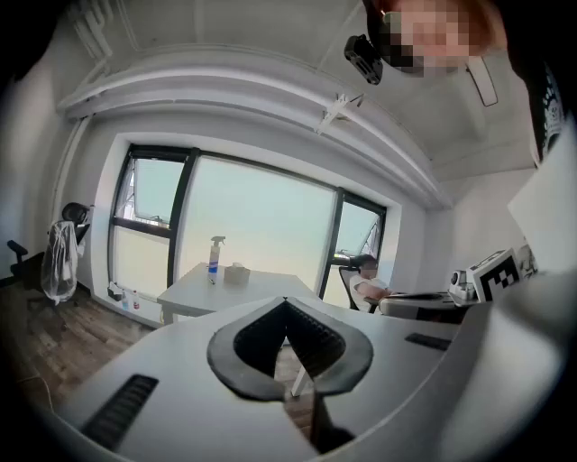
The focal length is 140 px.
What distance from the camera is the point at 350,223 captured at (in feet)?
5.822

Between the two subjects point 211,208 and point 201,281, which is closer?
point 201,281

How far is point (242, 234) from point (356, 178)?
131.0 cm

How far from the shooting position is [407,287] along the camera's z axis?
5.316ft

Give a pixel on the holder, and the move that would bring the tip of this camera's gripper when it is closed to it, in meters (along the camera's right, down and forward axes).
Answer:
(237,274), offset (-0.290, 0.198, 0.624)

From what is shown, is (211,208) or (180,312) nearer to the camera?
(180,312)

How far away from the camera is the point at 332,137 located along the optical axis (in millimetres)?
1027

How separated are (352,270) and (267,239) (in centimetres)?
100.9

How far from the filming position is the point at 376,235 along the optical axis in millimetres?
1822

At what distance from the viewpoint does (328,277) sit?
1.548m

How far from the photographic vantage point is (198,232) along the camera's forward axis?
1.228m

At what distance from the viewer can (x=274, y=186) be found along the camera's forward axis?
1.409m

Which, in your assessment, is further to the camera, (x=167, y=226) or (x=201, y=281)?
(x=167, y=226)

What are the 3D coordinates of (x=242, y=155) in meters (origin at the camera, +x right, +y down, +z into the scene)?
(-0.426, -0.733, 1.192)

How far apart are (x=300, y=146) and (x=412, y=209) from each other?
1.860 metres

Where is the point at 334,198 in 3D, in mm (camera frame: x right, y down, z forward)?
(570, -387, 1572)

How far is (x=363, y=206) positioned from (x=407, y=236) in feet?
2.589

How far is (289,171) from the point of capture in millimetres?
1375
